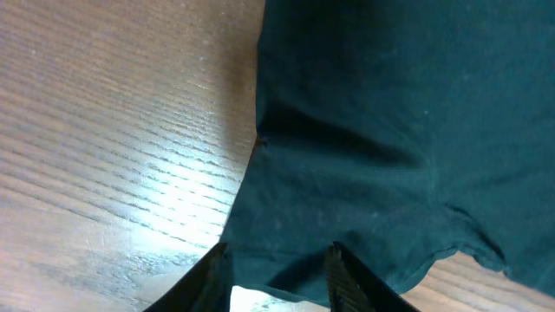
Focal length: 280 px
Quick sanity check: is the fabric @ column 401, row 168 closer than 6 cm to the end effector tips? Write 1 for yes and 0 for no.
0

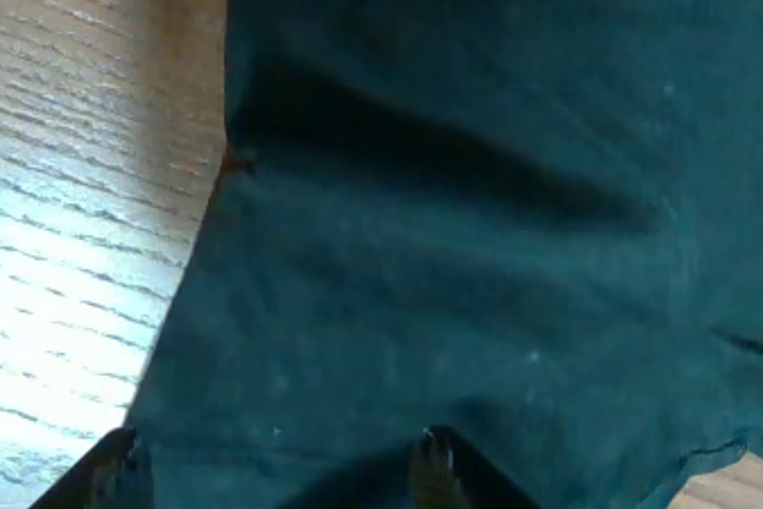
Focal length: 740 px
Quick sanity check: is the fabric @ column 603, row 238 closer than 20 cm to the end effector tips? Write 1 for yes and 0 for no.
1

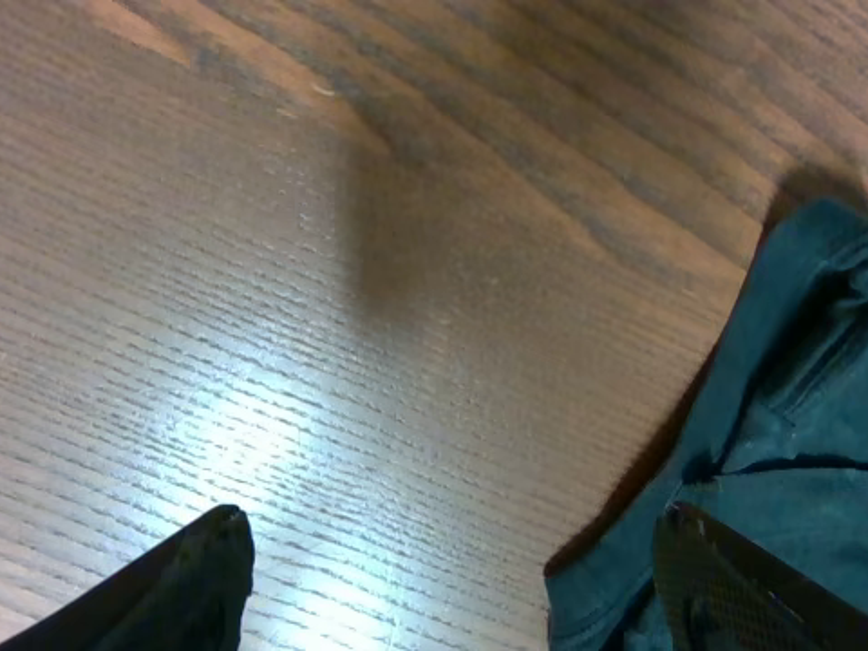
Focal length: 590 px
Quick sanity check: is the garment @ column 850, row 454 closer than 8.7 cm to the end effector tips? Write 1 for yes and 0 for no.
0

